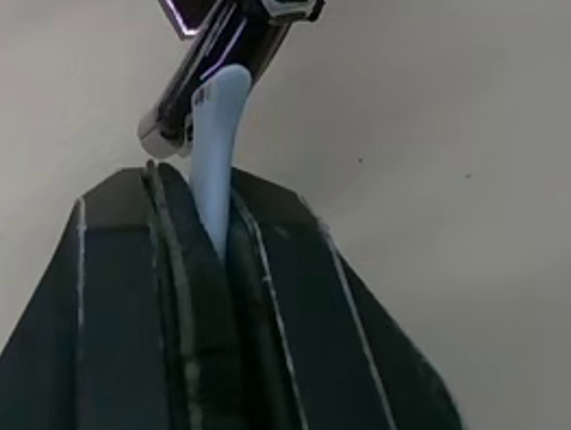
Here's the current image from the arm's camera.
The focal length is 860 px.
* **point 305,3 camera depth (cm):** 9.4
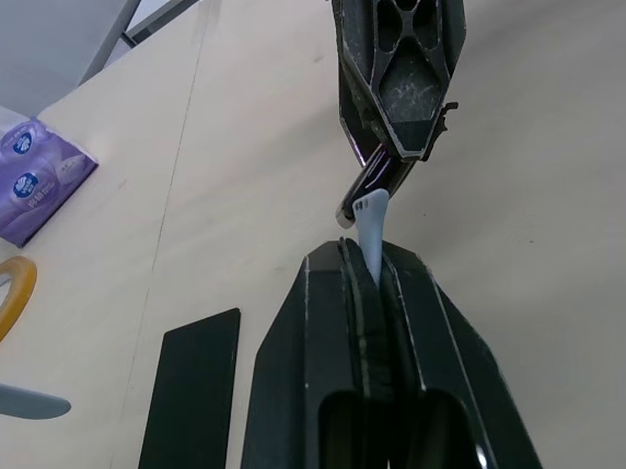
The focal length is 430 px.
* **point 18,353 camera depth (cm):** 33.9
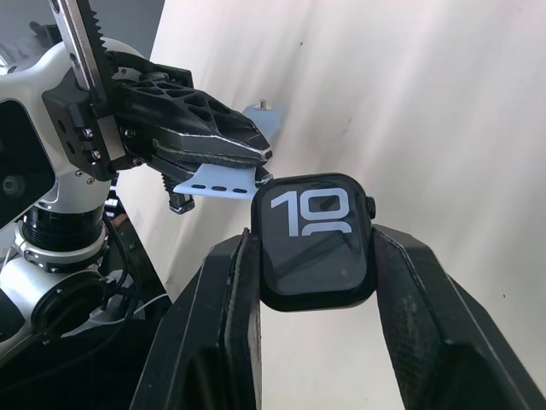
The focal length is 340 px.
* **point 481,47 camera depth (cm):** 14.8
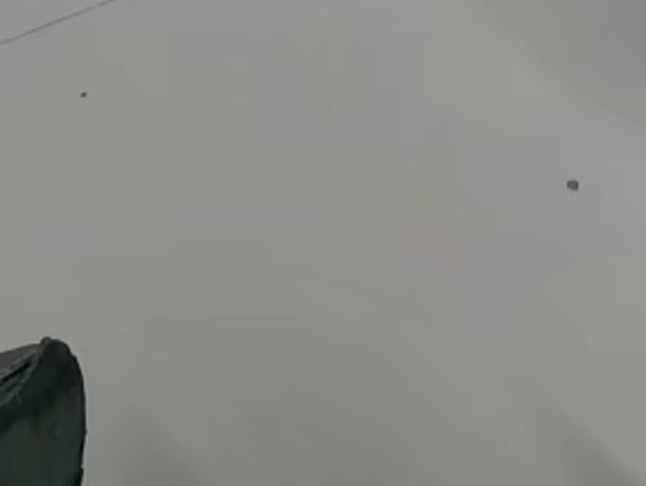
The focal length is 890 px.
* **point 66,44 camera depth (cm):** 22.9
